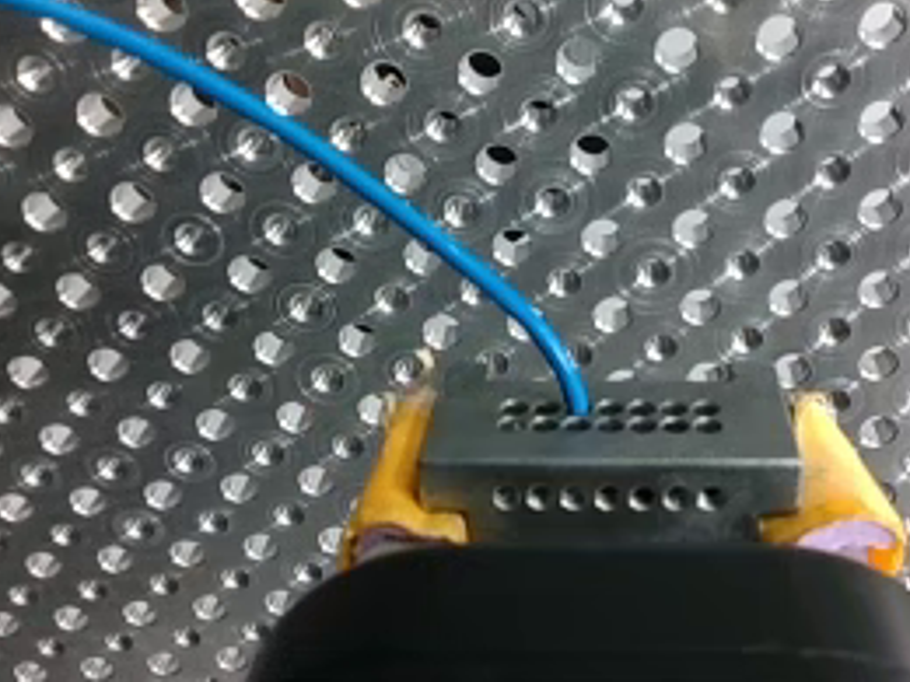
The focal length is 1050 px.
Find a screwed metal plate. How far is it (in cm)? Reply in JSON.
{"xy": [873, 131], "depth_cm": 22.0}
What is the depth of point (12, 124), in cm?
22.3
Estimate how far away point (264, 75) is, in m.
0.216
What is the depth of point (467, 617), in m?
0.078
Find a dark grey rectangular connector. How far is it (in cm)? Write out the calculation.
Pixel: (656, 470)
Edges: (421, 456), (796, 456)
Size in pixels = 796 - 421 = 375 px
True size ≈ 4.1 cm
Depth = focal length * true size / size in pixels = 1050 * 4.1 / 375 = 11.5 cm
